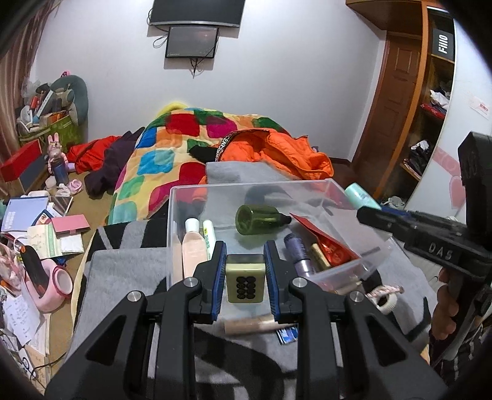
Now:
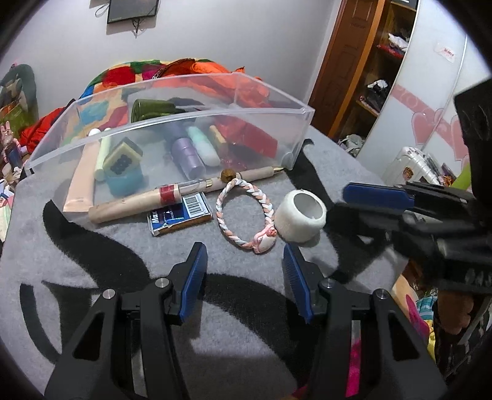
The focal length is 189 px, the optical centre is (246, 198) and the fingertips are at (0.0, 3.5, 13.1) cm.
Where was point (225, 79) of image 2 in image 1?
[315, 183]
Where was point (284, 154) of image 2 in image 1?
[366, 273]
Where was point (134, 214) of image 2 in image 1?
[265, 331]
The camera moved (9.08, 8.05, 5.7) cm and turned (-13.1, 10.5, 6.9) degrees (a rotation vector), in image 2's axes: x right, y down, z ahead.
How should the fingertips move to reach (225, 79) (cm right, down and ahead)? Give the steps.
Match in image 1: (315, 183)
Lens distortion: too large to triangulate
Estimated depth ≈ 24.7 cm
Right of the camera ≈ -3.2 cm
Down from the camera ≈ -18.2 cm
Offset = (right, down, depth) − fingertips = (-3.2, -18.2, 24.7) − (0.0, 3.5, 13.1) = (-3.2, -21.7, 11.6) cm
Would the fingertips close on that exact spot? no
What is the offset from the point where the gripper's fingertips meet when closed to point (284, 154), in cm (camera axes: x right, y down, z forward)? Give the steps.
Match in image 1: (366, 273)
Lens distortion: too large to triangulate
Estimated depth ≈ 19.7 cm
Right of the camera ≈ 4.1 cm
Down from the camera ≈ -4.8 cm
Offset = (right, down, depth) − fingertips = (4.1, -4.8, 19.7) − (0.0, 3.5, 13.1) = (4.1, -8.3, 6.6) cm
Would the fingertips close on that exact spot? no
